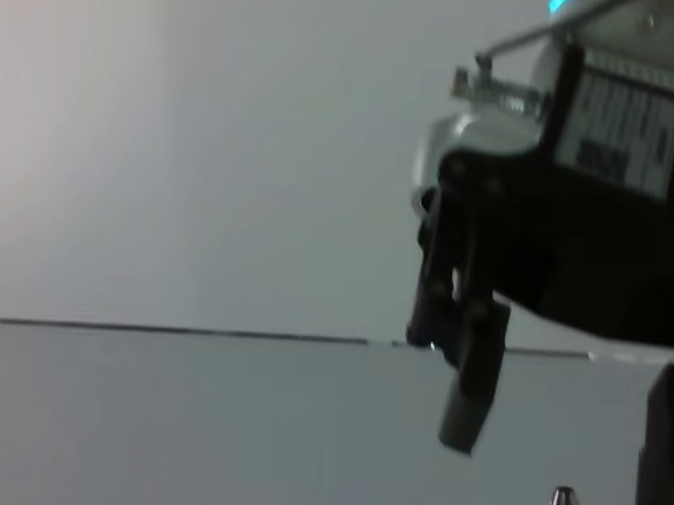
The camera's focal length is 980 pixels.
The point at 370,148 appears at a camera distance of 73.9 cm.
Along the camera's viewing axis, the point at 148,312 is 85.5 cm out.
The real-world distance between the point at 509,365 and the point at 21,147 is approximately 43.7 cm.
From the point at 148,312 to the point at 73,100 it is 19.3 cm.
